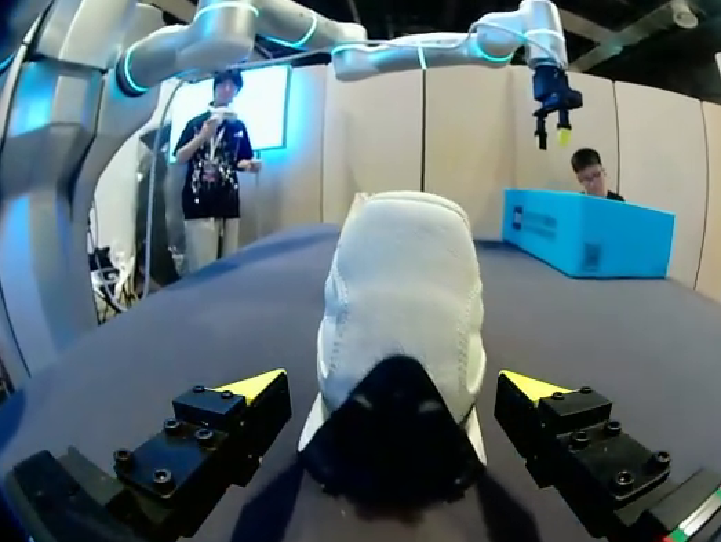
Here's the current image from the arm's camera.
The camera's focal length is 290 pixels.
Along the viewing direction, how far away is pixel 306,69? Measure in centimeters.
~178.3 cm.
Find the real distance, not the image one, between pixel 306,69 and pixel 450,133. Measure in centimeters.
~120.3 cm.
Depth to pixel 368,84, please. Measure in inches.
~64.5 in.
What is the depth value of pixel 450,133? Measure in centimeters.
~154.7 cm.
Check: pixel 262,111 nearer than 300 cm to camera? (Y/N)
Y.
